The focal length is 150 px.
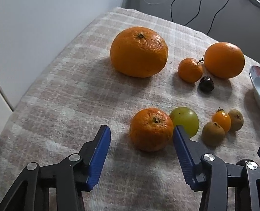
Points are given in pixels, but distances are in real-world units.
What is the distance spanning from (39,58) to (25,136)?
10.8 centimetres

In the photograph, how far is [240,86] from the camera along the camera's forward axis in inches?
9.15

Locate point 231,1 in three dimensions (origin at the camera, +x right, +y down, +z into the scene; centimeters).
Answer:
(41.0, -41.7, 40.2)

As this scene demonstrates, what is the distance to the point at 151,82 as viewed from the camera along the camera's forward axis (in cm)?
19.3

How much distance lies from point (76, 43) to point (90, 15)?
10.2 centimetres

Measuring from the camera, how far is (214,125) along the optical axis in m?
0.14

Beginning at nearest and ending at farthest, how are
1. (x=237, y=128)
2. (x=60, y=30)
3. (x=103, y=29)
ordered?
1. (x=237, y=128)
2. (x=60, y=30)
3. (x=103, y=29)

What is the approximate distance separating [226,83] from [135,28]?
0.18 metres

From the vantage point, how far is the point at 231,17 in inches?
17.98

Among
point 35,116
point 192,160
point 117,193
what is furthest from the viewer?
point 35,116

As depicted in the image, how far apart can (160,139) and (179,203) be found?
0.204 feet

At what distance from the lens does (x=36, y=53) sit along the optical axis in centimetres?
16.3

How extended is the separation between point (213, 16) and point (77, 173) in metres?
0.69

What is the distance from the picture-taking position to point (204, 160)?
0.07 meters

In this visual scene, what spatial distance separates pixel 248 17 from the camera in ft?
1.40

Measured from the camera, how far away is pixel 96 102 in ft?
0.52

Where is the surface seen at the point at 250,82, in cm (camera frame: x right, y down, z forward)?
(26.0, -4.3, 25.1)

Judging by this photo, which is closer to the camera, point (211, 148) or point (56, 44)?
point (211, 148)

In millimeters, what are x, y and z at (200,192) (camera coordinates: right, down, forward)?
(64, 85, 116)

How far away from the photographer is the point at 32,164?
69 mm

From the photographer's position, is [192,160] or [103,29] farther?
[103,29]

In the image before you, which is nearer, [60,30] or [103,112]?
[103,112]

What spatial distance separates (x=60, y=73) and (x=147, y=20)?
0.804ft
